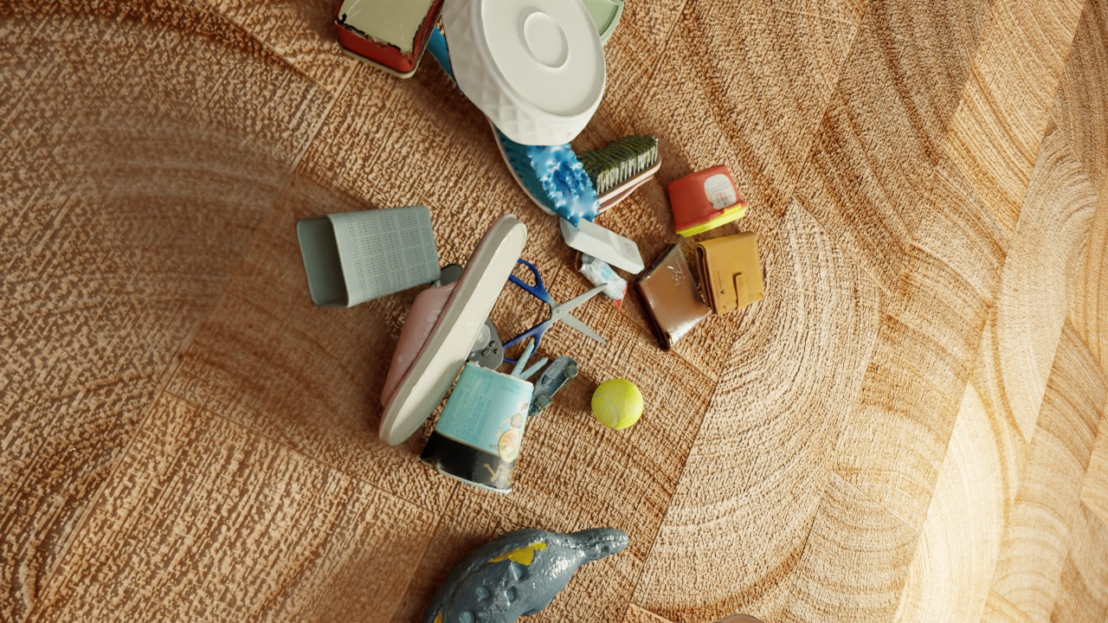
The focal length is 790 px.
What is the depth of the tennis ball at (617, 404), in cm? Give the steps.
Edges: (590, 404), (644, 404)
Actual span parallel to the image plane ≈ 6.8 cm
Span in pixels = 644 - 590 = 54 px
Depth = focal length × actual span / span in pixels = 790 × 6.8 / 54 = 99.5 cm
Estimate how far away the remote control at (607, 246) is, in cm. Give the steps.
Edges: (559, 224), (643, 261)
Actual span parallel to the image plane ≈ 11.6 cm
Span in pixels = √((643 - 559)² + (261 - 224)²) = 92 px
Depth = focal length × actual span / span in pixels = 790 × 11.6 / 92 = 99.6 cm
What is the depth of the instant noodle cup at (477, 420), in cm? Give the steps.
Edges: (500, 373), (464, 482)
Actual span parallel to the image plane ≈ 12.6 cm
Span in pixels = √((500 - 464)² + (482 - 373)²) = 115 px
Depth = focal length × actual span / span in pixels = 790 × 12.6 / 115 = 86.6 cm
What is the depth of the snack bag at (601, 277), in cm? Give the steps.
Edges: (579, 254), (624, 297)
Actual span parallel to the image plane ≈ 8.0 cm
Span in pixels = √((624 - 579)² + (297 - 254)²) = 62 px
Depth = focal length × actual span / span in pixels = 790 × 8.0 / 62 = 101.9 cm
